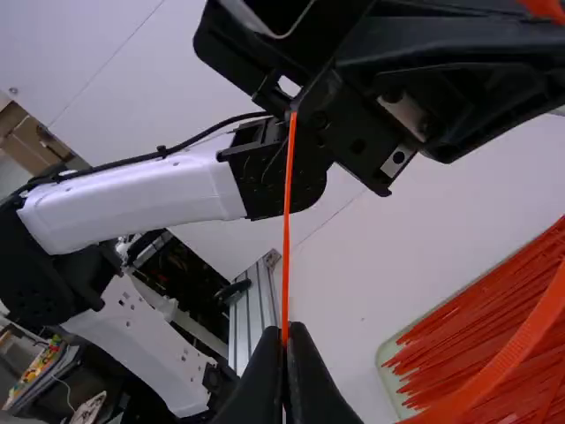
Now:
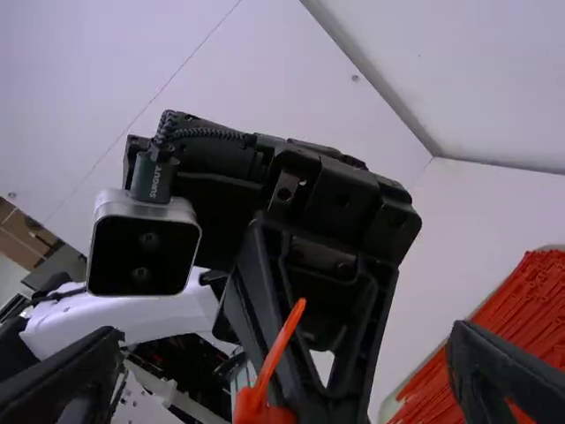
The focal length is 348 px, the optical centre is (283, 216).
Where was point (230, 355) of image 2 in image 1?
[232, 282]
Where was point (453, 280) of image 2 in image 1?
[476, 232]
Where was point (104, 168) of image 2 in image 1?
[113, 71]
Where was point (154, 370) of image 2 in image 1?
[158, 288]
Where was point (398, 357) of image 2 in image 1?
[404, 302]
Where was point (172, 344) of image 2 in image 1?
[176, 265]
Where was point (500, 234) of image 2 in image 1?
[538, 189]
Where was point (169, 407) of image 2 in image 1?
[170, 322]
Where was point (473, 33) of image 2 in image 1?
out of view
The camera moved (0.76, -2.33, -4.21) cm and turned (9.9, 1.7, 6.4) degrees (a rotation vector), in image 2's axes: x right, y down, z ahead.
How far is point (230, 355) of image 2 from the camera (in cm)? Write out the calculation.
Match in image 1: (232, 282)
Lens distortion: small
Corrected for the turn = (232, 282) rotated by (-9.9, -1.7, -6.4) degrees = (230, 354)
Shift in y = 354 - 355 = -1 px, too small to triangulate
Estimated depth: about 92.5 cm
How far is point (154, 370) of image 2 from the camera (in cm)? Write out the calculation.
Match in image 1: (158, 288)
Lens distortion: small
Corrected for the turn = (158, 288) rotated by (-9.9, -1.7, -6.4) degrees = (152, 370)
Shift in x = 152 - 154 = -2 px, too small to triangulate
Estimated depth: about 176.5 cm
